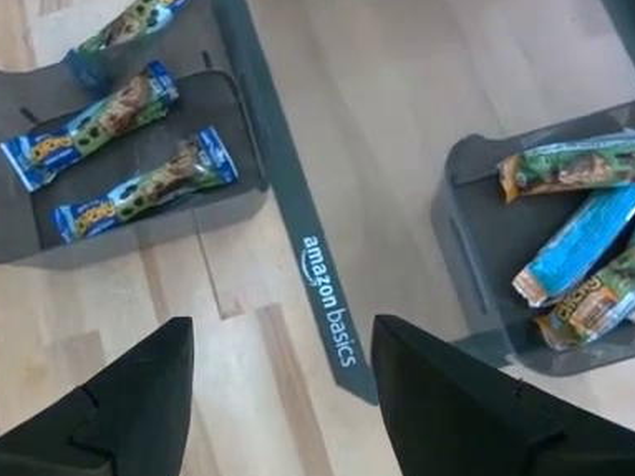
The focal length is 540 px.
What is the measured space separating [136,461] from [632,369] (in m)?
0.39

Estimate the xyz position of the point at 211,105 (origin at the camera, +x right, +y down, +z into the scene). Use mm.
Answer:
(-81, -100, 404)

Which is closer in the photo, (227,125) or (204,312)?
(204,312)

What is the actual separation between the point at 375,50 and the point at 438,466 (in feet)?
1.24

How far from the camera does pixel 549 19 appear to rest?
424 millimetres

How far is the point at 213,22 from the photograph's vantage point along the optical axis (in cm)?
42.0

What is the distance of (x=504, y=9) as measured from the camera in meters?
0.43

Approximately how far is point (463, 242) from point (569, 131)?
11.5cm

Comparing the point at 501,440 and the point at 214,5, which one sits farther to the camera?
the point at 214,5

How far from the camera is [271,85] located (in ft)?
1.35

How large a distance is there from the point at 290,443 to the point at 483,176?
0.22 meters

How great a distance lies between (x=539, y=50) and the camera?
419 millimetres

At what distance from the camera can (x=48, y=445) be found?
5.5 centimetres

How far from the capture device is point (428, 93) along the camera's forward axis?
1.348 ft

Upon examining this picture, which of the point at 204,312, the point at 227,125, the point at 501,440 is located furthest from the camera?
the point at 227,125

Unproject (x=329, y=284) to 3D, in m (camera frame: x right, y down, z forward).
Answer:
(0.007, 0.032, 0.379)

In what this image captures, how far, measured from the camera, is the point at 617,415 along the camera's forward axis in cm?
36.6

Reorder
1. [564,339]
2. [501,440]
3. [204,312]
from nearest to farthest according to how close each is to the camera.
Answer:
[501,440]
[564,339]
[204,312]

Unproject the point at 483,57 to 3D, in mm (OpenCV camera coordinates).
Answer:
(119, -132, 417)

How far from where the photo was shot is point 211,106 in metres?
0.40

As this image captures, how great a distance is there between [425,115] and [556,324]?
167 millimetres

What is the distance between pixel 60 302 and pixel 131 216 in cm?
8.6

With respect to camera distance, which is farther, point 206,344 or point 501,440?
point 206,344
